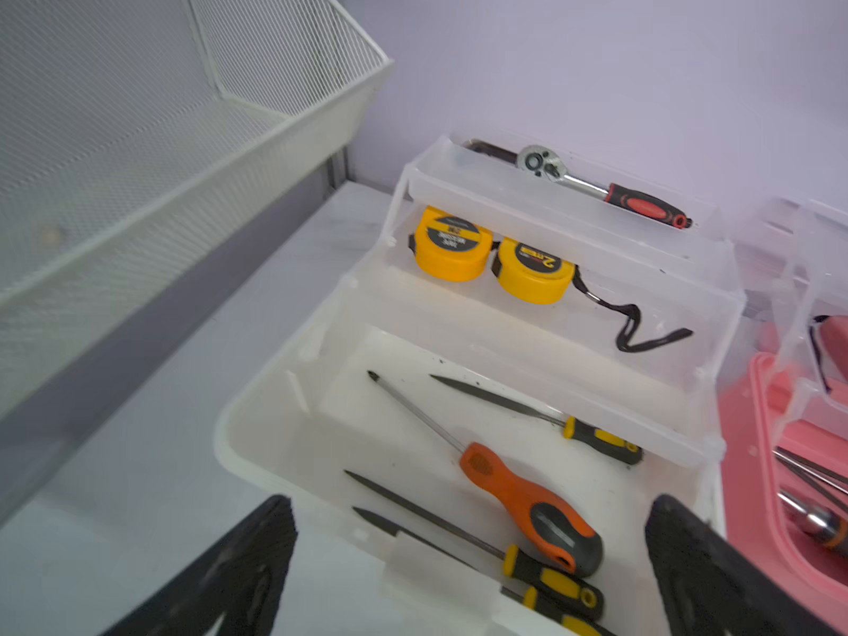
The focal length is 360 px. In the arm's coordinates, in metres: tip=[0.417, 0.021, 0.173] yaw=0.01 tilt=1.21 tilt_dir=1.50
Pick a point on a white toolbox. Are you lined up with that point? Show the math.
White toolbox: pixel (311, 422)
Spot straight below the gripper: (420, 590)
Error right in the image ≈ -0.088 m
Error up in the image ≈ 0.091 m
Image right, in the arm's axes = (cos(yaw), sin(yaw)) = (cos(0.01), sin(0.01)) = (1.000, 0.010)
Image up, in the arm's axes = (-sin(yaw), cos(yaw)) = (-0.010, 1.000)
Move = error right · image right + error up · image up = -0.088 · (1.000, 0.010) + 0.091 · (-0.010, 1.000) = (-0.089, 0.090) m
Target = tip + move = (0.417, 0.021) + (-0.089, 0.090) = (0.328, 0.111) m
Length of the move = √((-0.089)² + 0.090²) = 0.127 m
Lined up (within 0.02 m)? 0.127 ≥ 0.02, so no
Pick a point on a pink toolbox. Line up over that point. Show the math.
Pink toolbox: pixel (824, 581)
Spot straight below the gripper: (420, 590)
Error right in the image ≈ 0.203 m
Error up in the image ≈ 0.000 m
Image right, in the arm's axes = (cos(yaw), sin(yaw)) = (cos(0.01), sin(0.01)) = (1.000, 0.010)
Image up, in the arm's axes = (-sin(yaw), cos(yaw)) = (-0.010, 1.000)
Move = error right · image right + error up · image up = 0.203 · (1.000, 0.010) + 0.000 · (-0.010, 1.000) = (0.203, 0.002) m
Target = tip + move = (0.417, 0.021) + (0.203, 0.002) = (0.620, 0.023) m
Length of the move = √(0.203² + 0.002²) = 0.203 m
Lined up before moving (within 0.02 m)? 0.203 ≥ 0.02, so no
